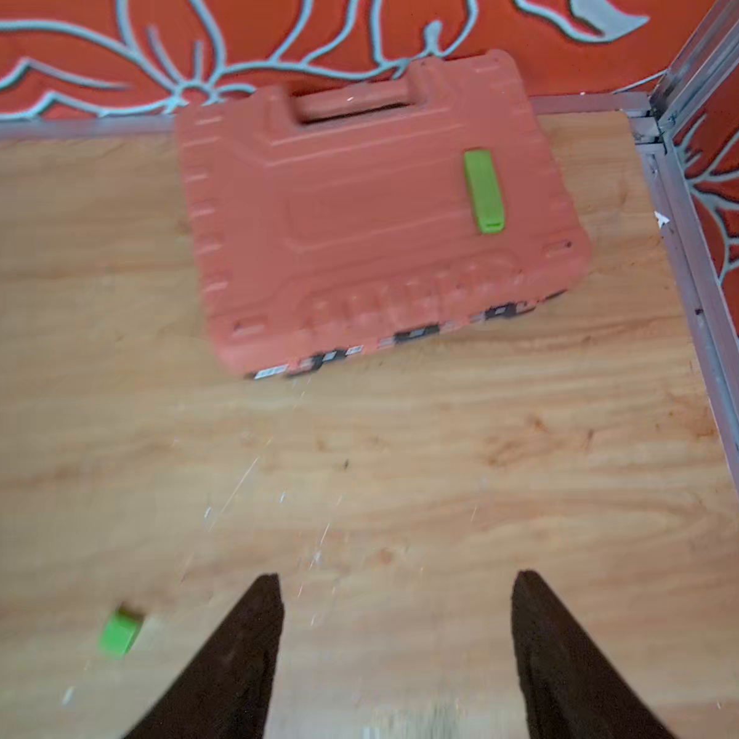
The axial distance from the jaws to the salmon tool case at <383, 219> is 232 millimeters.
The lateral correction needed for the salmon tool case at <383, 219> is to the left.
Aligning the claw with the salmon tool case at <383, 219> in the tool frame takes 13 millimeters left and 42 millimeters up.
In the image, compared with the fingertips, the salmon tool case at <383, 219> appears higher.
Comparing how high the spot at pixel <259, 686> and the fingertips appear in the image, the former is lower.
